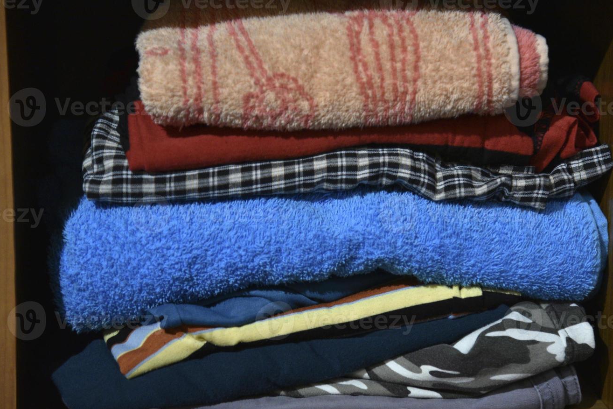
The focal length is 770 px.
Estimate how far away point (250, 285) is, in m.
0.550
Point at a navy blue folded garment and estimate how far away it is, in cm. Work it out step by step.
Pixel: (244, 367)
Edges: (63, 394), (508, 309)
Apparent span = √((508 - 63)² + (394 - 309)²) = 453 px
True span ≈ 31.5 cm
Distance = focal length × true span / apparent span = 770 × 31.5 / 453 = 53.5 cm
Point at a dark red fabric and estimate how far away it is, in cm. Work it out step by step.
Pixel: (318, 142)
Edges: (129, 145), (595, 138)
Apparent span = √((595 - 129)² + (145 - 138)²) = 466 px
True span ≈ 31.4 cm
Distance = focal length × true span / apparent span = 770 × 31.4 / 466 = 51.9 cm
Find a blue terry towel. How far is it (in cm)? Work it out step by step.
Pixel: (319, 247)
Edges: (60, 255), (607, 235)
Apparent span = √((607 - 60)² + (255 - 235)²) = 547 px
True span ≈ 37.3 cm
Distance = focal length × true span / apparent span = 770 × 37.3 / 547 = 52.5 cm
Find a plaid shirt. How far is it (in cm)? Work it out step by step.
Pixel: (330, 174)
Edges: (83, 174), (601, 174)
Apparent span = 601 - 83 = 518 px
True span ≈ 35.1 cm
Distance = focal length × true span / apparent span = 770 × 35.1 / 518 = 52.2 cm
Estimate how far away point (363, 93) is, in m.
0.501
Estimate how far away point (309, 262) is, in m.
0.528
